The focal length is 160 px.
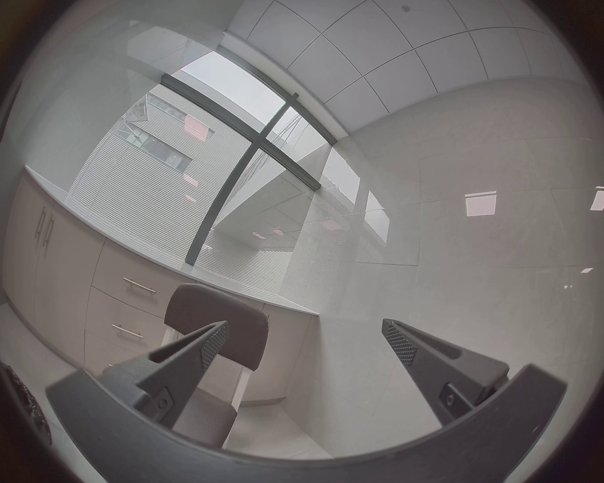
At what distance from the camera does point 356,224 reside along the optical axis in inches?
42.75

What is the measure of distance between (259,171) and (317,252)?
0.864 meters

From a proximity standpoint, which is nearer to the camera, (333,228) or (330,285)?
(330,285)

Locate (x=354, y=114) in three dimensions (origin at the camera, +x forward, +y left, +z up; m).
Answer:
(1.406, -0.564, 1.367)

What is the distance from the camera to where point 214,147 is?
1083 millimetres

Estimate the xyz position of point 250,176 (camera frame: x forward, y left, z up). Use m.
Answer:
(1.271, 0.430, 0.555)

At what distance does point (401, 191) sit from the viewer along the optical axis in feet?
2.938

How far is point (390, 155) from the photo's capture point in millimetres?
1058

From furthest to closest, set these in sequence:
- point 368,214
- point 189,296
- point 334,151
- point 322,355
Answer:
point 334,151 → point 368,214 → point 322,355 → point 189,296

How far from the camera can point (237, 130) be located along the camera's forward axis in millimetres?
1173

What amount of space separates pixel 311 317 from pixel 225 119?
1722 millimetres

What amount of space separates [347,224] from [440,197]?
630 millimetres

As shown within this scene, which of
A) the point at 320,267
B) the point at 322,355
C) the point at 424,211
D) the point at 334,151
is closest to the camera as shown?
the point at 424,211

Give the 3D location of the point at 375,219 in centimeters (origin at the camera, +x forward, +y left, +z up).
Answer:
(97.9, -47.4, 15.1)

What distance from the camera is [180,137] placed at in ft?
3.006

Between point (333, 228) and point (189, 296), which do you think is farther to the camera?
point (333, 228)

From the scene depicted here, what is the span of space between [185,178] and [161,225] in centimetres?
38.1

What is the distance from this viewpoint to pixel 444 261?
1.909 feet

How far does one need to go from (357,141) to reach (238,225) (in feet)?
4.705

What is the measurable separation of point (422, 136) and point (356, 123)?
87.7 centimetres

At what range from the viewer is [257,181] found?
131.1cm

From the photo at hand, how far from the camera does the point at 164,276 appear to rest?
0.550 metres

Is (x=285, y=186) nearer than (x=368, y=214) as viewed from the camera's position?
No
